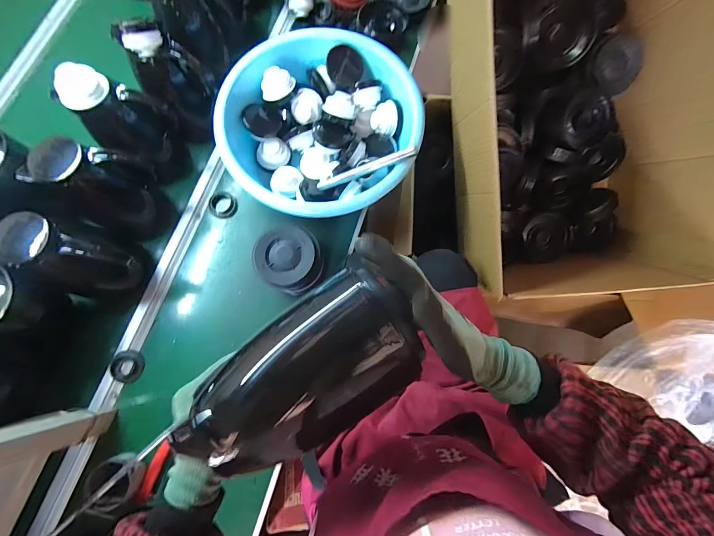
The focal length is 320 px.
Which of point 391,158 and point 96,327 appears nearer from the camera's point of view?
point 391,158

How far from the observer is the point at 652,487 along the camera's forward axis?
26.7 centimetres

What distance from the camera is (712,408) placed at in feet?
1.892

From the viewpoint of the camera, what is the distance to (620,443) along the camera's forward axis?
27.0 centimetres

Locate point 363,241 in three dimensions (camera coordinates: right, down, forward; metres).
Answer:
(0.006, -0.025, 0.294)

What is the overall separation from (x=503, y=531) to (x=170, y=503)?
280mm

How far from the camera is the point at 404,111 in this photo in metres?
0.655

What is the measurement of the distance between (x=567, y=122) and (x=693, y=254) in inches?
14.55

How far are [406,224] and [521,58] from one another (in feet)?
1.411

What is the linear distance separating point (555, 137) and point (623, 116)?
215 mm

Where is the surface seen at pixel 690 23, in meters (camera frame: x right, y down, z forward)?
(0.637, -0.467, 0.608)

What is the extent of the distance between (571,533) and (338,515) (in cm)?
18.7

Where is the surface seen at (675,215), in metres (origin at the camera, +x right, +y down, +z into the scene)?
(0.673, -0.112, 0.673)

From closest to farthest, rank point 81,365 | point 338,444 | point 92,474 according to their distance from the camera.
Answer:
point 338,444, point 92,474, point 81,365

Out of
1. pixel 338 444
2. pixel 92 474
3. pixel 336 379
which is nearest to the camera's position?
pixel 336 379

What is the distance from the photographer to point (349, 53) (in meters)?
0.711

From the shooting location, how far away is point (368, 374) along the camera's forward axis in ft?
1.003

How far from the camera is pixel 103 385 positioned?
23.86 inches

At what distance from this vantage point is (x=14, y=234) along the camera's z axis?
48.4 cm

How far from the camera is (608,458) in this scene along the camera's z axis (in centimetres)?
27.2

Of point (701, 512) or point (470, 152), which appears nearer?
point (701, 512)

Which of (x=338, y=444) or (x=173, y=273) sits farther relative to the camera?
(x=173, y=273)

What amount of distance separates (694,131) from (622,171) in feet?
0.591
